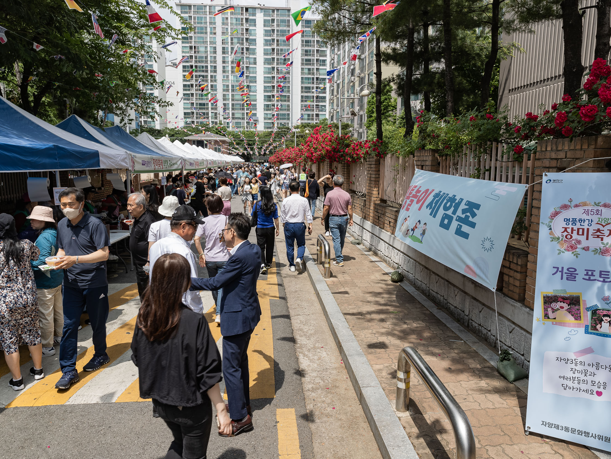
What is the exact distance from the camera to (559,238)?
3614mm

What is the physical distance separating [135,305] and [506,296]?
5.58m

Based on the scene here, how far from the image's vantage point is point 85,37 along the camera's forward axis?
1268cm

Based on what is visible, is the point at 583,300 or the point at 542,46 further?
the point at 542,46

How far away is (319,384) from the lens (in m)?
4.70

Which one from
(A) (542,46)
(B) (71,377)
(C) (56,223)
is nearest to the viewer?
(B) (71,377)

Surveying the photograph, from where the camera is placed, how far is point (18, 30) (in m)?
9.44

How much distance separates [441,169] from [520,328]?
357cm

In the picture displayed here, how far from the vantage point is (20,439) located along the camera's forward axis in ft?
11.9

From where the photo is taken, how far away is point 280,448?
11.8ft

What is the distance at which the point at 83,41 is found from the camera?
10981 millimetres

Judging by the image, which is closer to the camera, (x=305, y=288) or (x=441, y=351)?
(x=441, y=351)

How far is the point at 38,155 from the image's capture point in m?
6.07

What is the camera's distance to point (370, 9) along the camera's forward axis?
43.3ft

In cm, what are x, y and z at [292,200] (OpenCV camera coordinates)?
(-27, -57, 843)

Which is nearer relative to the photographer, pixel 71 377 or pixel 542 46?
pixel 71 377

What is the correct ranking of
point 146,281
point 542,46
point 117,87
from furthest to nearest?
point 542,46
point 117,87
point 146,281

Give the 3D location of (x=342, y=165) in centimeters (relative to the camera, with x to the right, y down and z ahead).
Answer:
(139, -242, 1640)

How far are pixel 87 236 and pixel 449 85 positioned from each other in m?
8.35

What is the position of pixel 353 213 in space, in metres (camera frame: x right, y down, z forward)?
(1.55, -0.53, 14.08)

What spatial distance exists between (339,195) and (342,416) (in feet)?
18.3

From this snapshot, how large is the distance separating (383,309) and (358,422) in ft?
9.33

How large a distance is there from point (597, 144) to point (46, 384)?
580 centimetres
